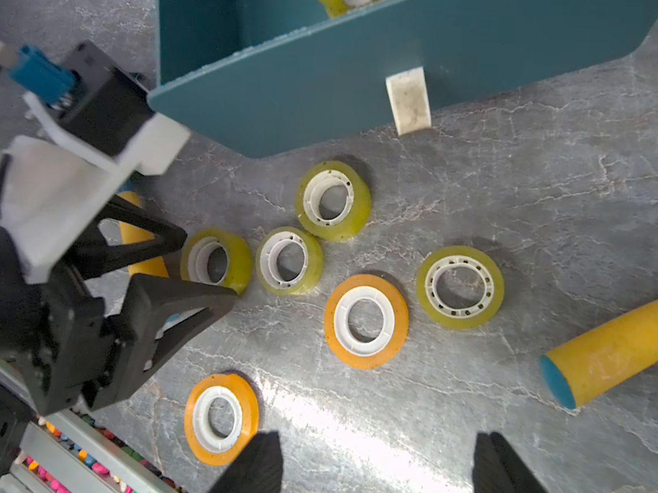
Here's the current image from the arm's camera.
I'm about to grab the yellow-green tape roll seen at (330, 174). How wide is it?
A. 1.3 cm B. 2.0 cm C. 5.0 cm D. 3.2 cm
C
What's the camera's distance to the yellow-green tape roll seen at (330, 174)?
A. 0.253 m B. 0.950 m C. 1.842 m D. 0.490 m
A
